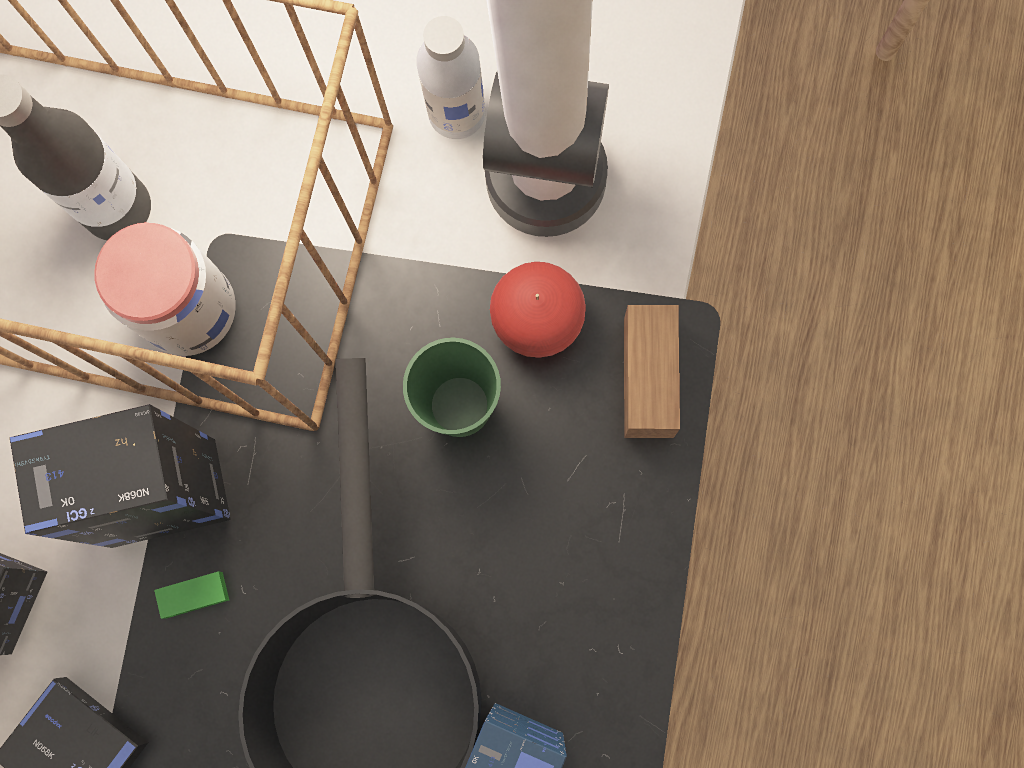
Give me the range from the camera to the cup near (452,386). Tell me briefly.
Approximately 102.7 cm.
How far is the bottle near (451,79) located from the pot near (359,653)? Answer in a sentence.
They're about 44.9 cm apart.
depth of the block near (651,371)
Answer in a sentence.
It's about 97.8 cm away.
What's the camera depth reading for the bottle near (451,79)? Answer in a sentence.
It's 96.2 cm away.
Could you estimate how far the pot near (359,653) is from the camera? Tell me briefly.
About 99.1 cm from the camera.
